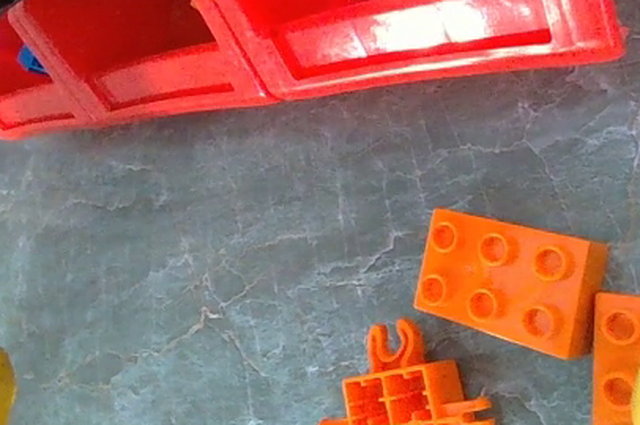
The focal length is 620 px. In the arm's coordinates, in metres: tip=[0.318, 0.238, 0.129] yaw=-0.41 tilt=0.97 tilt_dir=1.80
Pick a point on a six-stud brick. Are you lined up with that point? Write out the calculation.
Six-stud brick: pixel (511, 282)
Spot straight below the gripper: (558, 353)
Gap right in the picture: about -0.011 m
Gap up in the picture: about 0.018 m
Picture right, in the arm's axes = (cos(yaw), sin(yaw)) = (cos(-0.41), sin(-0.41)) = (0.917, -0.399)
Picture up, in the arm's axes = (-sin(yaw), cos(yaw)) = (0.399, 0.917)
Move = gap right * picture right + gap up * picture up = -0.011 * (0.917, -0.399) + 0.018 * (0.399, 0.917) = (-0.003, 0.021) m
Target = tip + move = (0.318, 0.238) + (-0.003, 0.021) = (0.315, 0.259) m
Length of the move = sqrt((-0.003)^2 + 0.021^2) = 0.021 m
Lined up (within 0.02 m)? 0.021 >= 0.02, so no
